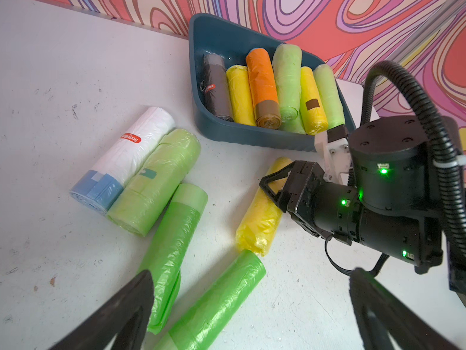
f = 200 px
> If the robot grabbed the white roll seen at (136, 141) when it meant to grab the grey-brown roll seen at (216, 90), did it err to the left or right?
Left
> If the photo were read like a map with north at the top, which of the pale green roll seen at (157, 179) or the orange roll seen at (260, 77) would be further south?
The pale green roll
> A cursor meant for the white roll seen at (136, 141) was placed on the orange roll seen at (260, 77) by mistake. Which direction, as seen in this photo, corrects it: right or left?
Left
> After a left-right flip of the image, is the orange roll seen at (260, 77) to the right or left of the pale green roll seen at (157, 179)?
Left
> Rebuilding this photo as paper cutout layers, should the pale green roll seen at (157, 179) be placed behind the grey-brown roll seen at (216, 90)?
No
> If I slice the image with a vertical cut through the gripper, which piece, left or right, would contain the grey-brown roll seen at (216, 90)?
Left
